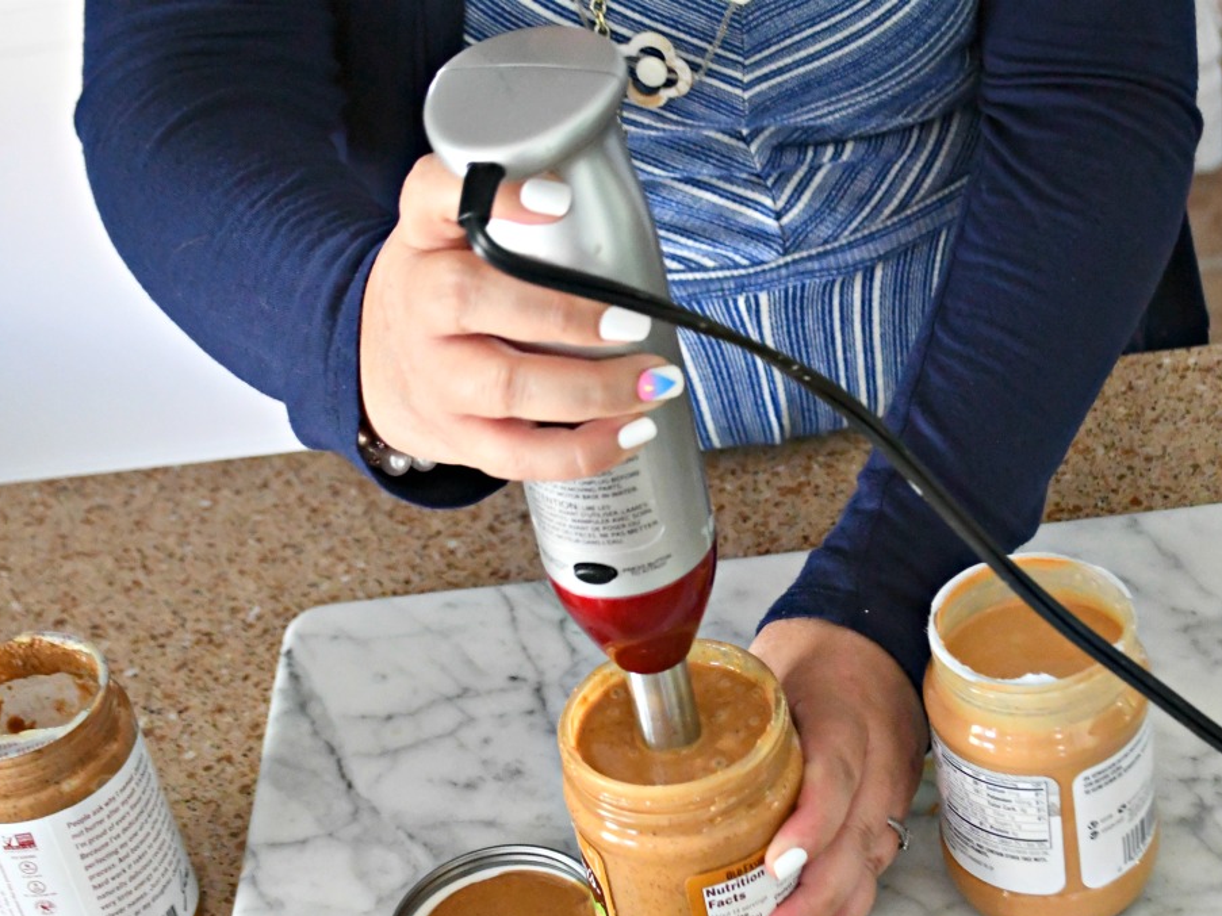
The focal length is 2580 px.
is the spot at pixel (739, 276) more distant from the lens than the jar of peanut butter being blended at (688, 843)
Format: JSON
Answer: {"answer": true}
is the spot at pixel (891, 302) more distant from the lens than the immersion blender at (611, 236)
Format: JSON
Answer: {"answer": true}
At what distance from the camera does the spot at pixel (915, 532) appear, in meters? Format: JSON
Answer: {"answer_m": 1.061}
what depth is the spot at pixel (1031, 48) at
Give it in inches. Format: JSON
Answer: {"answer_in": 43.8}
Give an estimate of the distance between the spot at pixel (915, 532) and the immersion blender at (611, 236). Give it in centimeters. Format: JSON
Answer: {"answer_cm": 31.1}
